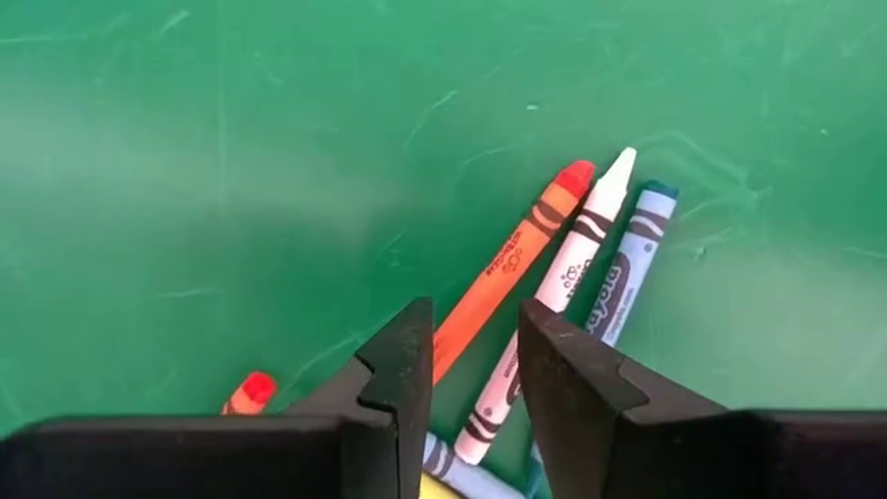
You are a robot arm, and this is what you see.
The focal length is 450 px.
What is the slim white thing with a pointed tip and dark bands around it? It is a white crayon in a paper wrapper.
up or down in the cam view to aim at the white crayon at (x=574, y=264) Up.
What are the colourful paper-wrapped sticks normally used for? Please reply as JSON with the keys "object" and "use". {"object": "crayons", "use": "drawing and colouring"}
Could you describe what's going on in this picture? Several crayons in colours such as red-orange, white, blue and yellow lie scattered on a scuffed green surface. The two dark jaws of a gripper reach in from the bottom of the view, partly covering some of them.
